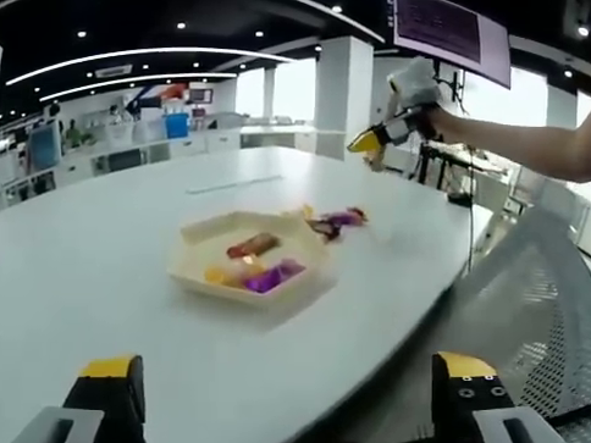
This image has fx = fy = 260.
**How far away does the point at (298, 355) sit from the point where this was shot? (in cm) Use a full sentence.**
The distance from the camera to the point at (298, 355) is 20.8 cm.

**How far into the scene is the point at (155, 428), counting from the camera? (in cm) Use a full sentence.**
The range from the camera to the point at (155, 428) is 12.1 cm.

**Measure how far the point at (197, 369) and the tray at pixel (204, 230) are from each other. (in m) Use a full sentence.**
A straight line from the point at (197, 369) to the tray at pixel (204, 230) would be 0.233 m long.

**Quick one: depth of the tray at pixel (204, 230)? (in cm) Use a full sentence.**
The range from the camera to the tray at pixel (204, 230) is 37.8 cm.

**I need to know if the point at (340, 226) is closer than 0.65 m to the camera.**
Yep

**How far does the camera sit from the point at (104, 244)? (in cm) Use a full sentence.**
Relative to the camera, the point at (104, 244) sits at a depth of 35.9 cm.

